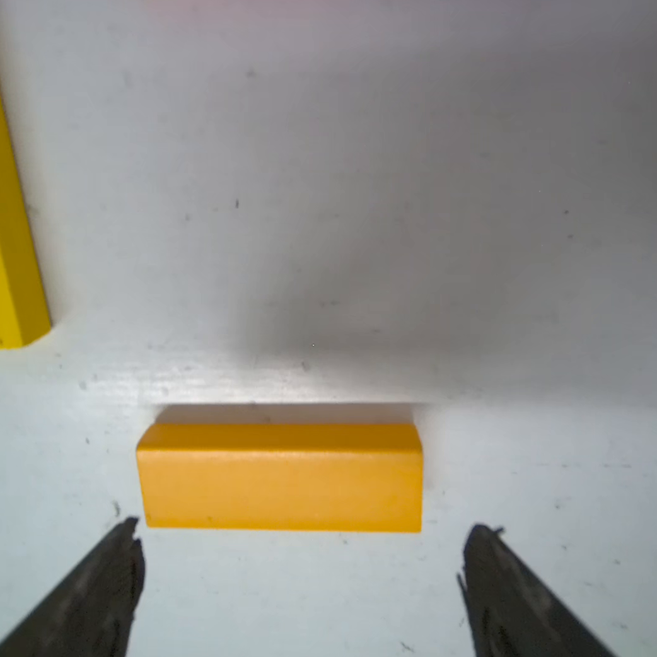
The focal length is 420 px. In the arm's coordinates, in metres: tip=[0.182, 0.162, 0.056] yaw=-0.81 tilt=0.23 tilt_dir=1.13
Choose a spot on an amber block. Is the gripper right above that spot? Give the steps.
Amber block: pixel (280, 476)
Spot straight below the gripper: (298, 458)
Gap right in the image ≈ -0.005 m
Gap up in the image ≈ -0.006 m
Image right, in the arm's axes = (cos(yaw), sin(yaw)) = (cos(-0.81), sin(-0.81)) = (0.689, -0.724)
Image up, in the arm's axes = (-sin(yaw), cos(yaw)) = (0.724, 0.689)
Move = gap right · image right + gap up · image up = -0.005 · (0.689, -0.724) + (-0.006) · (0.724, 0.689) = (-0.008, -0.001) m
Target = tip + move = (0.182, 0.162) + (-0.008, -0.001) = (0.174, 0.161) m
Length of the move = √((-0.008)² + (-0.001)²) = 0.008 m
Lined up (within 0.02 m)? 0.008 < 0.02, so yes
